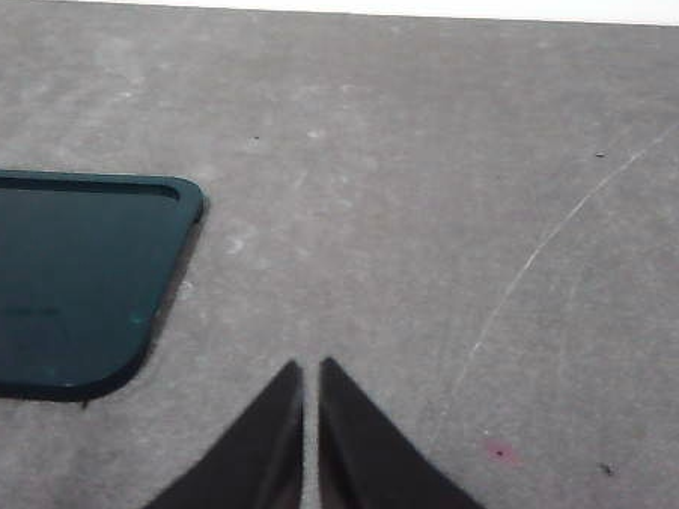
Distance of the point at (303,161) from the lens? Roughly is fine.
0.43 meters
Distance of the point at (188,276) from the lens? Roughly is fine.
0.33 meters
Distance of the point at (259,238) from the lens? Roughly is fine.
0.36 meters
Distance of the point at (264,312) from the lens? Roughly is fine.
0.31 meters
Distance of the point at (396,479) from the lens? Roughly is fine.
0.08 meters
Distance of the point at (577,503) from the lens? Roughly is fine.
0.24 meters
